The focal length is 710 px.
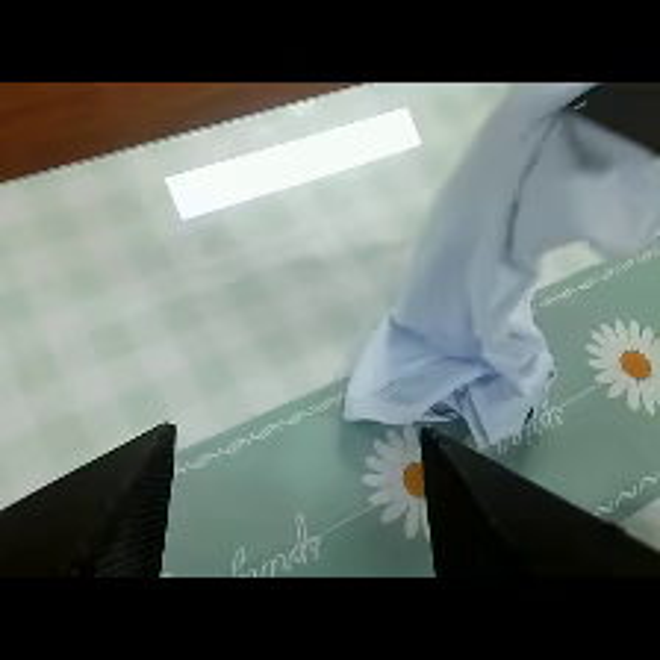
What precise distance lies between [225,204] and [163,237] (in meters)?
0.086

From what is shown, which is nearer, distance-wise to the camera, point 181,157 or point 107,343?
point 107,343

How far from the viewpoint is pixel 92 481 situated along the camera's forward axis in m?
0.095

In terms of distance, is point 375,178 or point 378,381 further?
point 375,178

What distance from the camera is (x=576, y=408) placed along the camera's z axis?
0.788 metres

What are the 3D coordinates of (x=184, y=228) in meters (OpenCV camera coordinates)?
(-0.139, -0.127, 0.797)

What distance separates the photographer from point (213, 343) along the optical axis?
73.8cm

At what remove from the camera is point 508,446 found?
75.0 centimetres

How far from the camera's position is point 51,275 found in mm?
740

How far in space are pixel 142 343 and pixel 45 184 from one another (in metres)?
0.228

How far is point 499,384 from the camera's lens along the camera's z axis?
722 millimetres

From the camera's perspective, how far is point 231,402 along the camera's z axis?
712 millimetres

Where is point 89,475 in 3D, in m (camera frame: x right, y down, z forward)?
(-0.030, 0.018, 0.097)

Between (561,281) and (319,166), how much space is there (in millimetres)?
330

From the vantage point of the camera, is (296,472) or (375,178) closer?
(296,472)

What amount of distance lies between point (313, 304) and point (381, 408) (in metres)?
0.142

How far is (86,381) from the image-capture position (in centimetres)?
69.3

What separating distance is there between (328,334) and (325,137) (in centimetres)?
28.5

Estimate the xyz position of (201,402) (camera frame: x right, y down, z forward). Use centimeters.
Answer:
(-10.5, 6.1, 70.6)

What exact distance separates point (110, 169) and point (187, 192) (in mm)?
92

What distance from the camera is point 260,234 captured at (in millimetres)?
813
